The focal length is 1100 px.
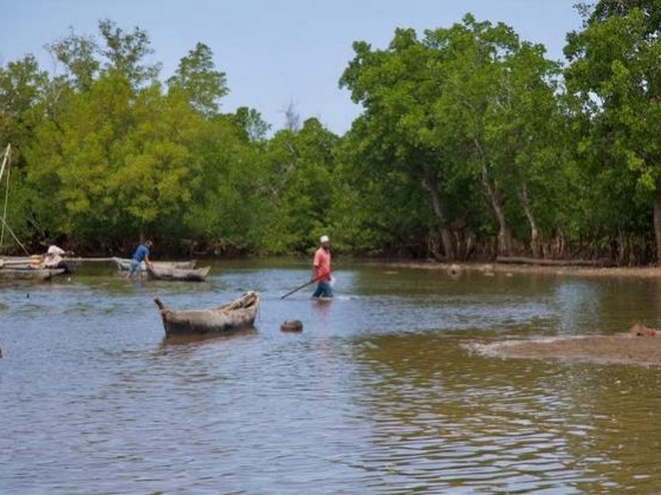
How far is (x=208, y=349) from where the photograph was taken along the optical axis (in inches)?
818

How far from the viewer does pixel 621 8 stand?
4720 cm

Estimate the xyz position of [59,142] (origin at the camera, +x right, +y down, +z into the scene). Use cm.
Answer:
(-1959, -761, 7988)

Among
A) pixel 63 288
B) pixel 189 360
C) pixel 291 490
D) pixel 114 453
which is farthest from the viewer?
pixel 63 288

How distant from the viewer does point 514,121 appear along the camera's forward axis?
54.7m

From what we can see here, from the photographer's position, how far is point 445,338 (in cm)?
2172

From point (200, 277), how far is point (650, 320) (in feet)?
80.5

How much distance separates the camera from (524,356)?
18323 mm

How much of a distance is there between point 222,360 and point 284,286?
23504mm

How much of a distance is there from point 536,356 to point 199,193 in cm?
6267

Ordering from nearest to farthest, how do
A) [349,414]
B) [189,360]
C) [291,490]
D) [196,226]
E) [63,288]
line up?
[291,490] < [349,414] < [189,360] < [63,288] < [196,226]

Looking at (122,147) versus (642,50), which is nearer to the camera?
(642,50)

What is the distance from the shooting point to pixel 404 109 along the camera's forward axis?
63942mm

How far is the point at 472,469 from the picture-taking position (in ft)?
32.7

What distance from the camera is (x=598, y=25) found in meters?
44.3

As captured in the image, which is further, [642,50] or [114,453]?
[642,50]

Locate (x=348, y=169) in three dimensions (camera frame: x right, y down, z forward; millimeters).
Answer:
(1146, -5041, 71182)

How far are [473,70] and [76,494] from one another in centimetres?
5351

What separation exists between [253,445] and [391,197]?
6148 cm

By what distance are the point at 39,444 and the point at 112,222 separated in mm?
66001

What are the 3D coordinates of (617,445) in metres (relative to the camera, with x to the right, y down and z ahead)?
(2.84, 1.96, 10.86)

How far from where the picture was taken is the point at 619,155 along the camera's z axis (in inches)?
1752

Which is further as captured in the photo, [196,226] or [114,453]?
[196,226]
